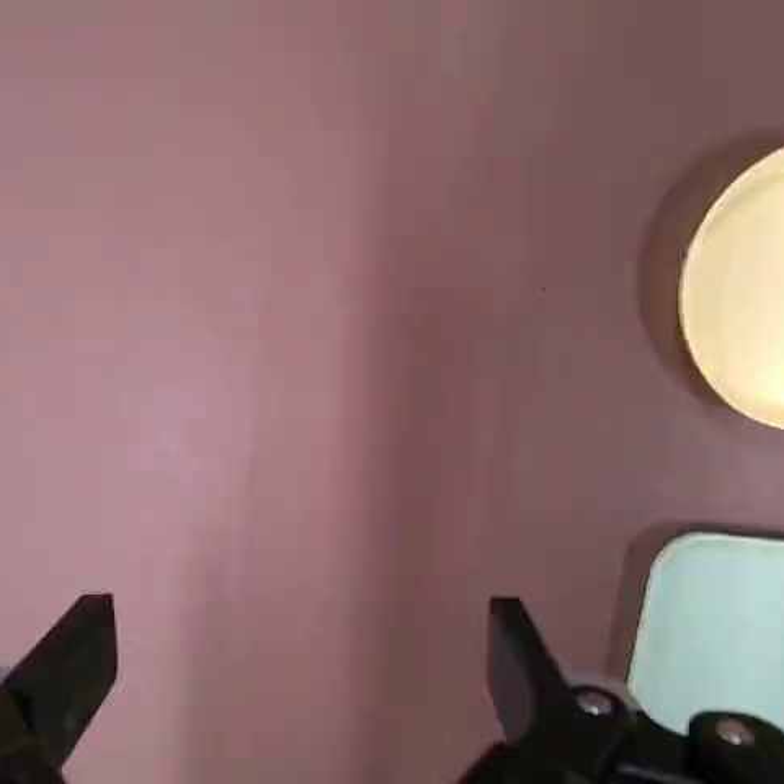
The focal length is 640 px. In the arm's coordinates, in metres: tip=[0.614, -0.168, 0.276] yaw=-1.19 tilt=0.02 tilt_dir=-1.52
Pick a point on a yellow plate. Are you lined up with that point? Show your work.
Yellow plate: pixel (770, 276)
Spot straight below the gripper: (325, 420)
Offset right in the picture ≈ 0.293 m
Offset up in the picture ≈ 0.095 m
Picture right, in the arm's axes = (cos(yaw), sin(yaw)) = (cos(-1.19), sin(-1.19)) = (0.372, -0.928)
Picture up, in the arm's axes = (-sin(yaw), cos(yaw)) = (0.928, 0.372)
Move = offset right * picture right + offset up * picture up = 0.293 * (0.372, -0.928) + 0.095 * (0.928, 0.372) = (0.197, -0.237) m
Goal = tip + move = (0.614, -0.168) + (0.197, -0.237) = (0.811, -0.405) m
Length of the move = sqrt(0.197^2 + (-0.237)^2) = 0.308 m
Lined up (within 0.02 m)? 0.308 >= 0.02, so no
